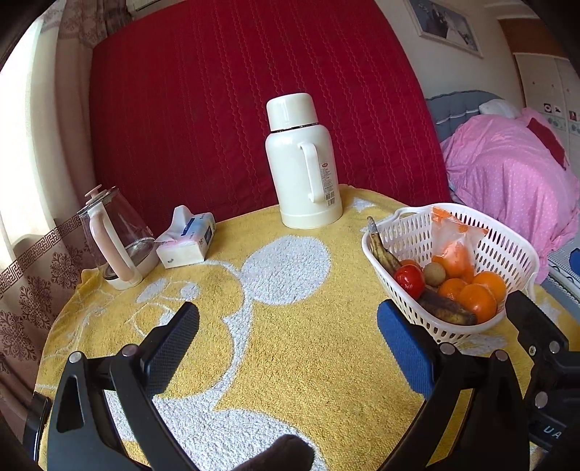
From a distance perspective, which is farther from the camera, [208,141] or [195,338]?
[208,141]

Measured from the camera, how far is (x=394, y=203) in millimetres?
447

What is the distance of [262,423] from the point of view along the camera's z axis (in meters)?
0.133

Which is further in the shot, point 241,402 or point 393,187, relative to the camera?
point 393,187

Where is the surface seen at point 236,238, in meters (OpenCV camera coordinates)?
(-0.103, -0.001, 0.435)

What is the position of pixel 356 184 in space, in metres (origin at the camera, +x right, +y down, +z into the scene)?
(0.293, -0.233, 0.908)

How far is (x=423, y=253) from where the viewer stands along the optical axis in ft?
0.790

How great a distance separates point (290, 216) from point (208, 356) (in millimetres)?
285

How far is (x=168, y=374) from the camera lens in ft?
0.229

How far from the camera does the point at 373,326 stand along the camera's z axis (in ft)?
0.643

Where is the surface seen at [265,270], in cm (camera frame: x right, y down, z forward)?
(-3.1, 4.5, 31.1)

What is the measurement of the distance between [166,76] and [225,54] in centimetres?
28.6

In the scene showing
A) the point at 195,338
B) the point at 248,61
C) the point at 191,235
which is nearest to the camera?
the point at 195,338

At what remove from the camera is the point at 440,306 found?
0.433ft

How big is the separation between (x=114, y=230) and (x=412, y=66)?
1838 mm

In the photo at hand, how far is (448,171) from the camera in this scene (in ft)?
3.318

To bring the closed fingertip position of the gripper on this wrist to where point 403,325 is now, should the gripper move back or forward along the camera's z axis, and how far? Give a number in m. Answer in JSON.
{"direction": "back", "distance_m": 0.047}

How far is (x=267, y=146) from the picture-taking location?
37.2 cm

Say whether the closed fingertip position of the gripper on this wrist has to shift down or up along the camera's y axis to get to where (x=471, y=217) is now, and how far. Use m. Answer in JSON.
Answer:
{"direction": "up", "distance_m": 0.060}

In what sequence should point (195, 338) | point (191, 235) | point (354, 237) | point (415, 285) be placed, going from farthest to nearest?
point (191, 235)
point (354, 237)
point (195, 338)
point (415, 285)

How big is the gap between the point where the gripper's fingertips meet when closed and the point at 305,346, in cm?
9.6

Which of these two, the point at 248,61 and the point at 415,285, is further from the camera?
the point at 248,61

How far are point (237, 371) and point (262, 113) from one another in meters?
0.912

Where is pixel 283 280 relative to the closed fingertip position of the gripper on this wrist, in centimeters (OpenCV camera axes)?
(-0.5, 2.0, 15.9)

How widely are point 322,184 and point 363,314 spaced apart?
210mm

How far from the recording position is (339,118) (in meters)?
0.853

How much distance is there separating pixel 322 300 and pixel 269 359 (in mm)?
90
